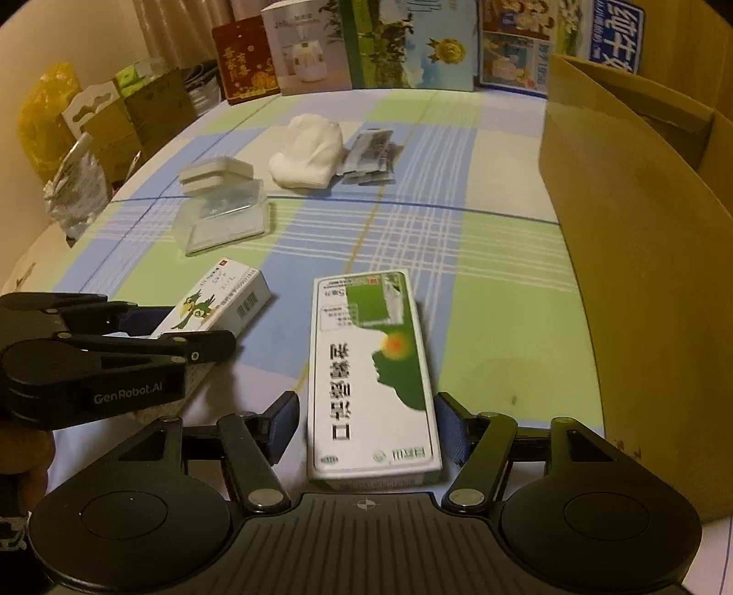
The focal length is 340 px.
At what distance from the camera does the spot at (323, 375) appear? In m, please. -> 0.156
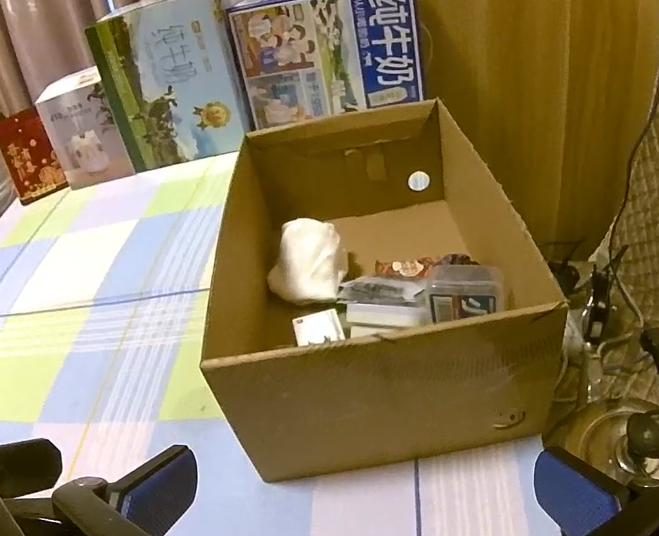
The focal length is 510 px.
At what distance from the camera does the spot at (415, 52) appear? In m, please. -> 0.727
